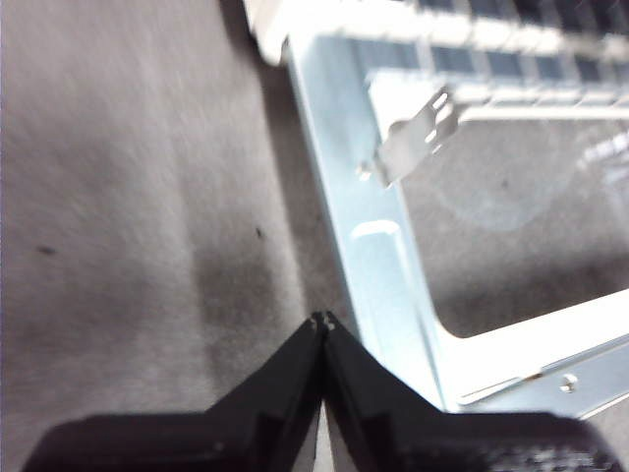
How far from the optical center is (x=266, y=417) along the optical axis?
64mm

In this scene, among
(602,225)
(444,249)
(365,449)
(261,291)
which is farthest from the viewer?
(602,225)

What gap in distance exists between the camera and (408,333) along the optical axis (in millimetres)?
151

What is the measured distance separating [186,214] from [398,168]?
84 mm

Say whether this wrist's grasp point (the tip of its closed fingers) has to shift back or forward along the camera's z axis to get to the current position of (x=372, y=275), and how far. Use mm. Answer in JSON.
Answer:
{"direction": "forward", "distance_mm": 27}

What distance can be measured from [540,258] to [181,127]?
0.20 metres

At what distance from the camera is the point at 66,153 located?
163mm

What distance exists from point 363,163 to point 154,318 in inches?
3.67

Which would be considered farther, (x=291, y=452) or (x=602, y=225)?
(x=602, y=225)

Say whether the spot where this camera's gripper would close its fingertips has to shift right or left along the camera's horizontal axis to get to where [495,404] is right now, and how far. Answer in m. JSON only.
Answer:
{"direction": "right", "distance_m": 0.061}

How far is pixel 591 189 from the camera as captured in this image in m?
0.29

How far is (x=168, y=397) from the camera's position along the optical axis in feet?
0.51

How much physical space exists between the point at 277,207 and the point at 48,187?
0.08 metres

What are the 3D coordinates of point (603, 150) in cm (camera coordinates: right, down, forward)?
(19.1, -5.8, 30.4)

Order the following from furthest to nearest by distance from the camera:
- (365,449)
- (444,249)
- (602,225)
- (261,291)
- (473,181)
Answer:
1. (602,225)
2. (473,181)
3. (444,249)
4. (261,291)
5. (365,449)

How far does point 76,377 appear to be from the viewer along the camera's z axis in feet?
0.48

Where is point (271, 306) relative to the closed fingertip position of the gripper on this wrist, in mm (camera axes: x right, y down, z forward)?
(-21, -2, 56)

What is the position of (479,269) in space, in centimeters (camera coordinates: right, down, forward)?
(8.1, 1.7, 23.0)

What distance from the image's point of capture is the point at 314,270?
0.19 m

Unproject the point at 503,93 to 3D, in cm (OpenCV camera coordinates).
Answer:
(8.7, -6.8, 21.4)

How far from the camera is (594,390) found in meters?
0.18

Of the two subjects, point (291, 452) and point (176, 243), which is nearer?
point (291, 452)

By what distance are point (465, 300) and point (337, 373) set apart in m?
0.14

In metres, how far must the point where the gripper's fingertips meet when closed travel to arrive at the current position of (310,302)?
0.06

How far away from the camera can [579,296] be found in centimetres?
25.5

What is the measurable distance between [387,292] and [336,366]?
0.193 feet
